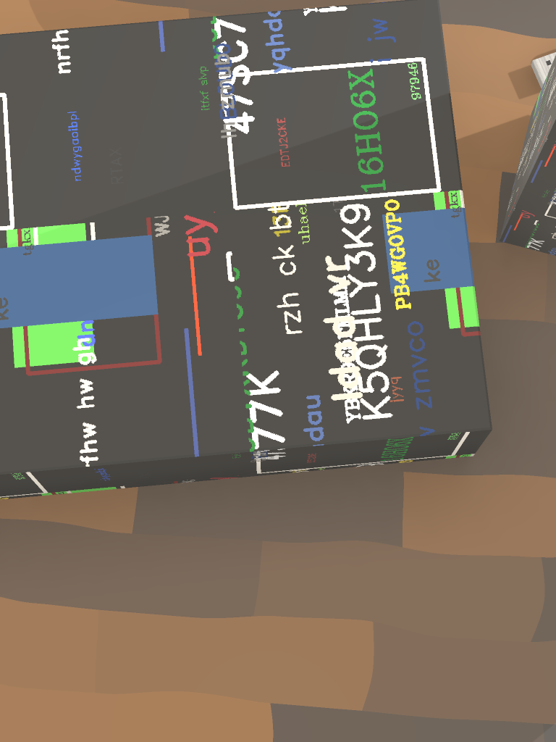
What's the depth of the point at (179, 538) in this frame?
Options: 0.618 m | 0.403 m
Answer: 0.618 m
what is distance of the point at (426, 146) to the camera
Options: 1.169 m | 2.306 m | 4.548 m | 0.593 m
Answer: 0.593 m
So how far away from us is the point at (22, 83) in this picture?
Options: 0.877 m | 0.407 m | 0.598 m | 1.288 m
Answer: 0.598 m
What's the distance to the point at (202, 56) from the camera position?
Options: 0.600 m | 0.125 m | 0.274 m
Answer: 0.600 m
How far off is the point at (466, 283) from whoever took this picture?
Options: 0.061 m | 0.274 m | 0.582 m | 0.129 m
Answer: 0.582 m
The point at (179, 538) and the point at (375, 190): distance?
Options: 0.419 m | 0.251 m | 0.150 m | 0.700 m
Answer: 0.150 m
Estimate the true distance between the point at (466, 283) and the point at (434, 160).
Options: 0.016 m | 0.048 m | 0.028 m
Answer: 0.048 m
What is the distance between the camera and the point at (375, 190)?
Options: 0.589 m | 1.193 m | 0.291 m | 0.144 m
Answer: 0.589 m
